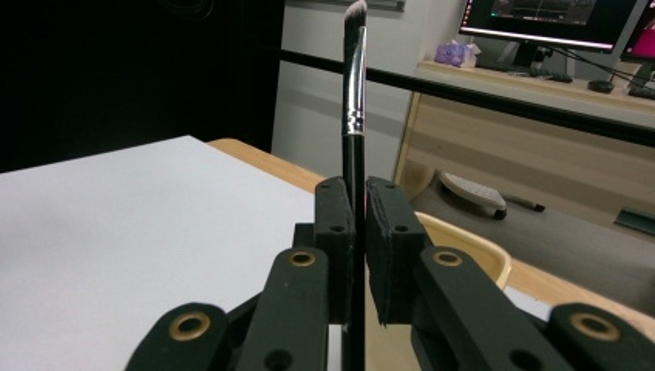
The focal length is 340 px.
Question: Estimate the camera's range to the makeup brush seen at <354, 108>.
Answer: 9.2 centimetres

Question: is point <57, 127> nearer to camera compared to point <212, 129>
Answer: yes

Question: Point <128, 306> or point <567, 220>: which one is farther away from the camera?
Answer: point <567, 220>

Question: is point <470, 37> more distant from the lens than point <609, 158>
Answer: yes

